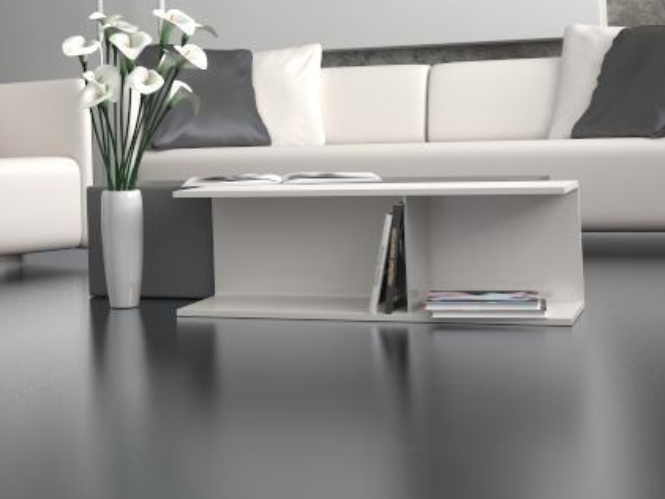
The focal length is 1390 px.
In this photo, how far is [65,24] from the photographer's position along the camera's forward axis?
8313mm

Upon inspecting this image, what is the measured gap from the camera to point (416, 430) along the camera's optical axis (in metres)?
2.27

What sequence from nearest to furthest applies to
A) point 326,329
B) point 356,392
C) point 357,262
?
point 356,392 < point 326,329 < point 357,262

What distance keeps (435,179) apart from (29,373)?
1.43 m

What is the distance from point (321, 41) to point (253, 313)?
14.8 feet

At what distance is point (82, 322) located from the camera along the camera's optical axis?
3489 millimetres

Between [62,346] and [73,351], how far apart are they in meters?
0.07

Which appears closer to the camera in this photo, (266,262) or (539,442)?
(539,442)

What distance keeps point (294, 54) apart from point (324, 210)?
7.75 ft

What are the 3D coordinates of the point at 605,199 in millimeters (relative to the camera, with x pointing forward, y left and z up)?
(5076, -954, 185)

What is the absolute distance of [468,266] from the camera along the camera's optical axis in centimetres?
365

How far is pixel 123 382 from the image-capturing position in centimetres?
269

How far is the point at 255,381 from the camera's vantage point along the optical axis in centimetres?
269

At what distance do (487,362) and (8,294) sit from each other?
1753 mm

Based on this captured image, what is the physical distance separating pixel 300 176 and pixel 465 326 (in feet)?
2.51

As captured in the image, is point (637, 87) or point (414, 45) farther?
point (414, 45)

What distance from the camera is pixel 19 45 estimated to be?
8426 millimetres

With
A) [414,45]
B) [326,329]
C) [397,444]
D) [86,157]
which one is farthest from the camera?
[414,45]

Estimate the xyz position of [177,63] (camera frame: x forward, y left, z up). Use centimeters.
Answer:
(353, 39, 47)

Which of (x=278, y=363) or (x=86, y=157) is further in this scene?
(x=86, y=157)

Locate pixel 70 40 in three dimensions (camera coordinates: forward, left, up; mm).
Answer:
(3539, 677, 536)

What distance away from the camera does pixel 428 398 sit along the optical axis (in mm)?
2517

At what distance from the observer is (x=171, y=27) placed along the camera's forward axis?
364 cm
